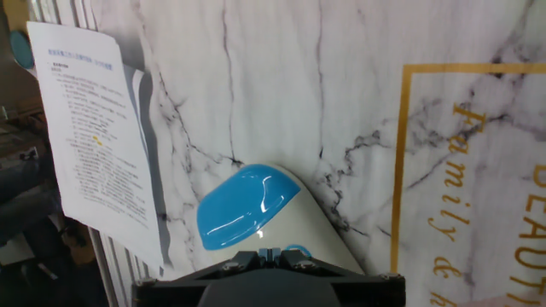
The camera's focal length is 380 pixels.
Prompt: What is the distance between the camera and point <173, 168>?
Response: about 426 mm

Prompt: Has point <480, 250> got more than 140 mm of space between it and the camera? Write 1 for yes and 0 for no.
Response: 1

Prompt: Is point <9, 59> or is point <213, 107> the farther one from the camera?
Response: point <9, 59>

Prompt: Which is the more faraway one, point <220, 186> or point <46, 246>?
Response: point <46, 246>

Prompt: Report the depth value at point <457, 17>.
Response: about 210 mm

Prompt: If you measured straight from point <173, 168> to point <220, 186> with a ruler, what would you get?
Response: about 92 mm

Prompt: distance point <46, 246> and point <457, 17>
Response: about 2669 mm

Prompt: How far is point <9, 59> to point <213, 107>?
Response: about 1691 mm

